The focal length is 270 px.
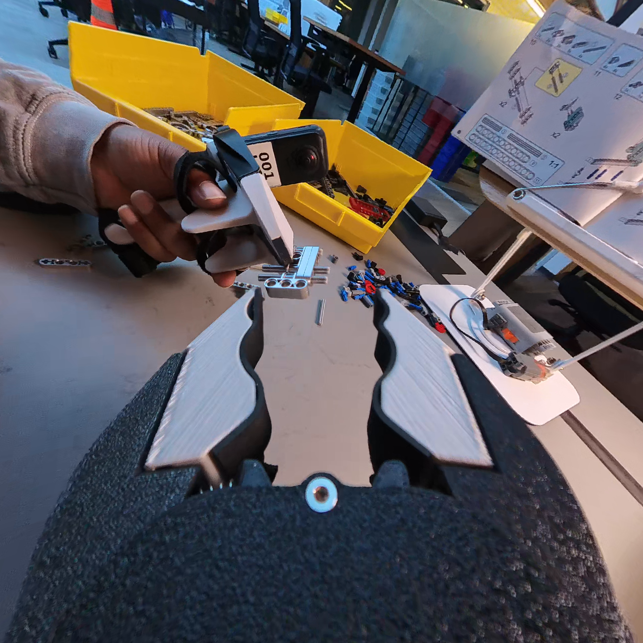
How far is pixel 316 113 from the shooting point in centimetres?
357.9

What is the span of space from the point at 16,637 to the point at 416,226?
679 mm

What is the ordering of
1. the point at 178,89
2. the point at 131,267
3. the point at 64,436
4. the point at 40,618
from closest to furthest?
the point at 40,618 < the point at 64,436 < the point at 131,267 < the point at 178,89

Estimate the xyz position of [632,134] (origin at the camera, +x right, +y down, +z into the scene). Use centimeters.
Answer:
(27.5, -16.5, 24.3)

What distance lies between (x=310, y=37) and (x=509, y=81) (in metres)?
3.88

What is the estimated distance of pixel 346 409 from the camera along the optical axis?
23.1 cm

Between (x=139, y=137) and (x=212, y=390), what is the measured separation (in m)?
0.21

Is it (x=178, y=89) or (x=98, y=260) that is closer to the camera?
(x=98, y=260)

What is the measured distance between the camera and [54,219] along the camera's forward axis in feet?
0.82

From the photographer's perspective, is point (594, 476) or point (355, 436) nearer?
point (355, 436)

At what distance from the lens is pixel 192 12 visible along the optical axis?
1.81 m

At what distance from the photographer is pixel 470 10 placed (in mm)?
3644

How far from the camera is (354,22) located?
16.351ft

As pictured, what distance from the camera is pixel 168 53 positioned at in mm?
444

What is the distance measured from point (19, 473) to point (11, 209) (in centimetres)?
23.5

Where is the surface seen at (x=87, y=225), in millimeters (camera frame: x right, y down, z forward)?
(-224, -90, 260)

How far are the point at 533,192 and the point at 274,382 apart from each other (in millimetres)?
328

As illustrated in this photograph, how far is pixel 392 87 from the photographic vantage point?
183.41 inches

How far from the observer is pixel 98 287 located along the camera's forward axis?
0.723 feet

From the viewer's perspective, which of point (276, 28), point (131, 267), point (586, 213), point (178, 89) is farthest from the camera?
point (276, 28)

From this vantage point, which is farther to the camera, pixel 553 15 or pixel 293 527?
pixel 553 15

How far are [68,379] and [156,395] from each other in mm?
147

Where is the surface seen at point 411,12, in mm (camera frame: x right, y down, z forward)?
(1396, -4772, 4234)
